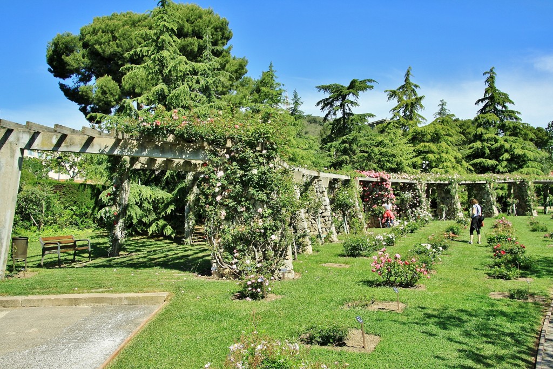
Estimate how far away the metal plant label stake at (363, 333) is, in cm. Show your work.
Edge pixels: (357, 315), (366, 347)
Real size ~ 33.7 cm
Size in the image = sqrt((366 - 357)**2 + (347 - 315)**2) = 33 px
Focal length ~ 380 px
Depth = focal length * real size / size in the image = 380 * 33.7 / 33 = 388.1 cm
